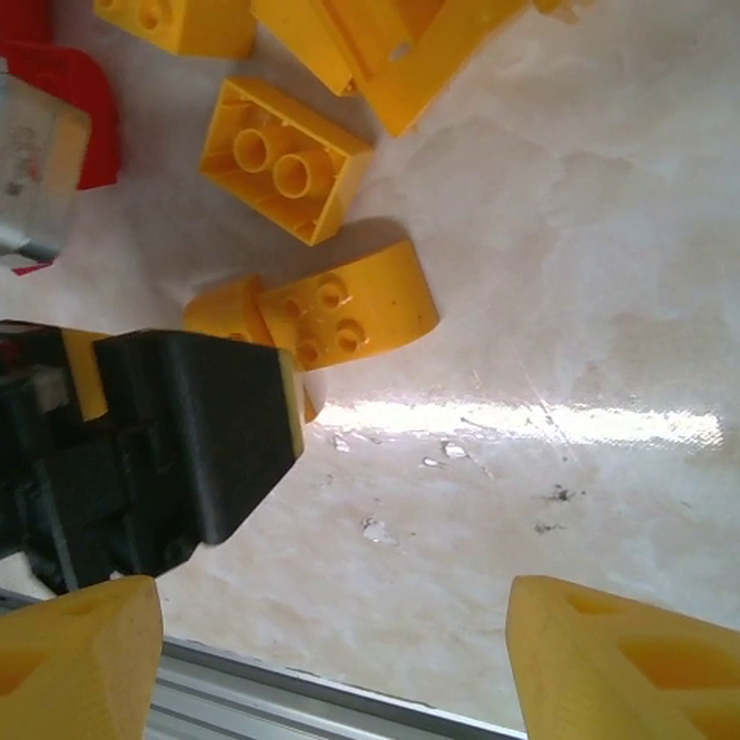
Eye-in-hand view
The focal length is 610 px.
[request] i need the depth for the orange lego at pixel (290, 162)
Tell me briefly.
[reply] About 7.4 in from the camera.
[request] What's the minimum gripper opening that fits around the orange lego at pixel (290, 162)? Answer in a sentence.
[reply] My estimate is 1.3 in.
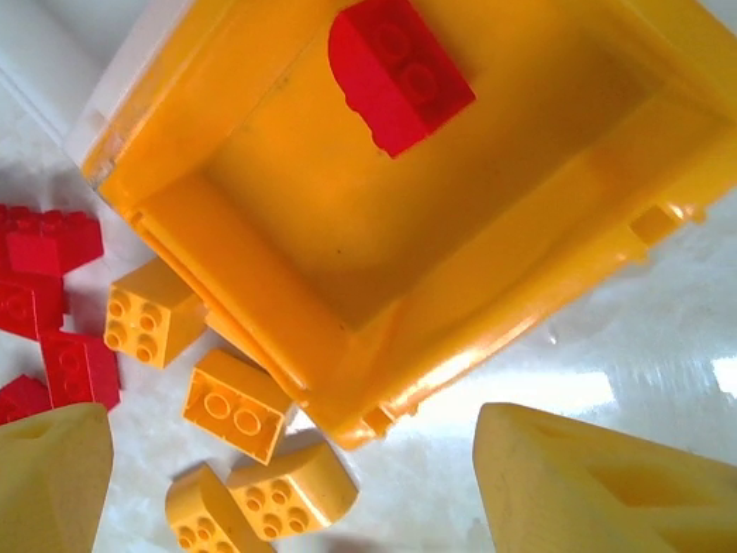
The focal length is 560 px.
[request] i need the depth for the red lego brick at pixel (399, 81)
Tell me briefly.
[reply] About 6.8 in from the camera.
[request] What's the minimum gripper opening that fits around the red lego brick at pixel (399, 81)? Answer in a sentence.
[reply] My estimate is 1.5 in.
